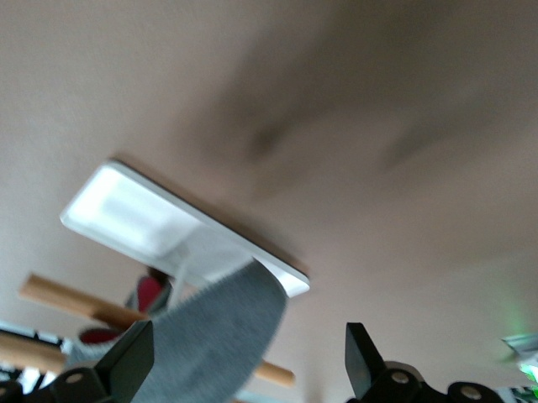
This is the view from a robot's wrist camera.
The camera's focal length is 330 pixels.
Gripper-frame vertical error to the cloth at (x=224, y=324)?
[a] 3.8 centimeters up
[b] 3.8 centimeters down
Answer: b
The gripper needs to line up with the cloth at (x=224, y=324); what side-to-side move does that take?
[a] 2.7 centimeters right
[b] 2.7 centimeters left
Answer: b
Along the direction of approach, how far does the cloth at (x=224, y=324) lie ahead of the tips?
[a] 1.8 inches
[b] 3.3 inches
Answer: b
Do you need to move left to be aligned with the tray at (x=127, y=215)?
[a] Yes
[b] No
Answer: a
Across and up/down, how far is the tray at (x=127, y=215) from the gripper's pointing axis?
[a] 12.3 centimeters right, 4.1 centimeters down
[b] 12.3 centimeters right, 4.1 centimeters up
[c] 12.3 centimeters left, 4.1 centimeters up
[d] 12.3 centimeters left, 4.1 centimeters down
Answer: c
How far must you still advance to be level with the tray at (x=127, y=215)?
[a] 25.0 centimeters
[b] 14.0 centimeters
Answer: b
